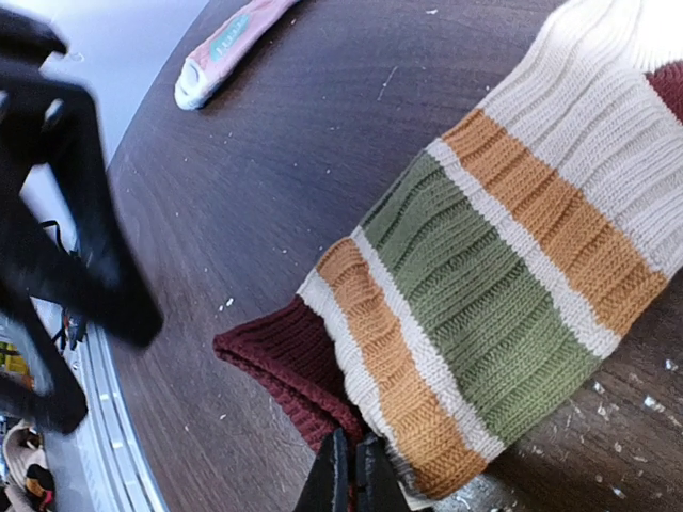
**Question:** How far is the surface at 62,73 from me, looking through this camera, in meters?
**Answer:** 0.394 meters

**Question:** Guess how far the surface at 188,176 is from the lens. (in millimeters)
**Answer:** 232 millimeters

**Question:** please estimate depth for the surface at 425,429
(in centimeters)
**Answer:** 7.7 centimeters

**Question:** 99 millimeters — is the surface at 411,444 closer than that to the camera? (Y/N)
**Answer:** Y

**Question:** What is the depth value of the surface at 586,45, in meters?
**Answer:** 0.081 meters

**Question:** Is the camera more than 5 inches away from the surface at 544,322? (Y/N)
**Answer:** N

